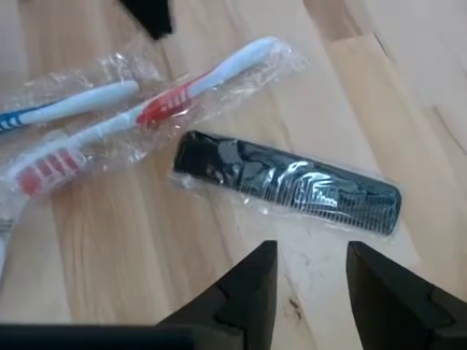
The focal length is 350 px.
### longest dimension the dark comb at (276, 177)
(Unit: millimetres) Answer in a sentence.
From one end to the other, the dark comb at (276, 177) is roughly 128 mm.

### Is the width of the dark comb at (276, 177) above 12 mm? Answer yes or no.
Yes.

